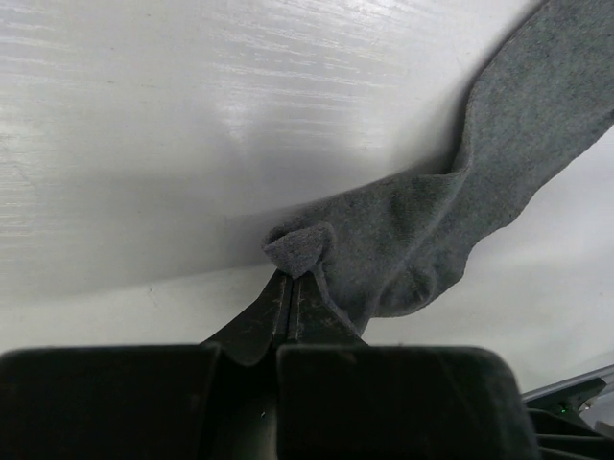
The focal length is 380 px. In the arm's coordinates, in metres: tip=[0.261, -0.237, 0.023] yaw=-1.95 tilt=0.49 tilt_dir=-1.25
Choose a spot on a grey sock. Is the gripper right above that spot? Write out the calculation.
Grey sock: pixel (385, 244)
Where the gripper would land: (288, 265)
Offset right in the picture ≈ 0.046 m
Offset up in the picture ≈ -0.002 m
Picture right, in the arm's axes = (cos(yaw), sin(yaw)) = (cos(-1.95), sin(-1.95)) = (-0.370, -0.929)
Picture up, in the arm's axes = (-sin(yaw), cos(yaw)) = (0.929, -0.370)
Move = offset right · picture right + offset up · picture up = 0.046 · (-0.370, -0.929) + (-0.002) · (0.929, -0.370) = (-0.019, -0.042) m
New position = tip + move = (0.261, -0.237) + (-0.019, -0.042) = (0.242, -0.279) m
Distance to move = √((-0.019)² + (-0.042)²) = 0.046 m
Lined up (within 0.02 m)? 0.046 ≥ 0.02, so no
